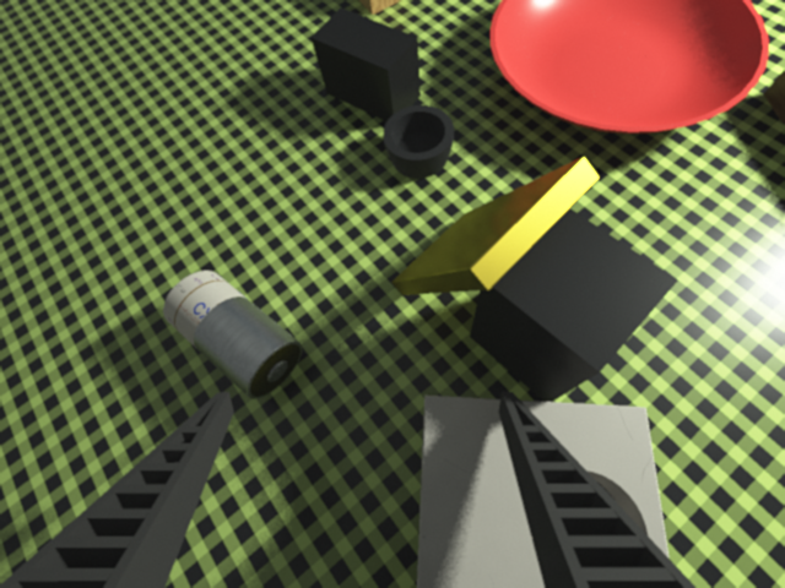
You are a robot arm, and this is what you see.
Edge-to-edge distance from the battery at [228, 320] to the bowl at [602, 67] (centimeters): 17.7
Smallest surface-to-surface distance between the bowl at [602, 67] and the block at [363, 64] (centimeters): 4.3
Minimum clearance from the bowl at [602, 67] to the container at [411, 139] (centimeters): 3.8
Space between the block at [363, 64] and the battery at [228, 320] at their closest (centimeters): 14.0
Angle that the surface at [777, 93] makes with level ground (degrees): 90
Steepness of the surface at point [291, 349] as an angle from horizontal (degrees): 89
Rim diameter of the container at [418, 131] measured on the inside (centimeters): 3.0
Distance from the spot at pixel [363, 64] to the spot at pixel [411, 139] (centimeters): 4.9
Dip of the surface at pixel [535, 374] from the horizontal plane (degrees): 90
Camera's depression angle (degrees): 66
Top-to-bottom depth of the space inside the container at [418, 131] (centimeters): 1.5
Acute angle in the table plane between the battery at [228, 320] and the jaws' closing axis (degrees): 39
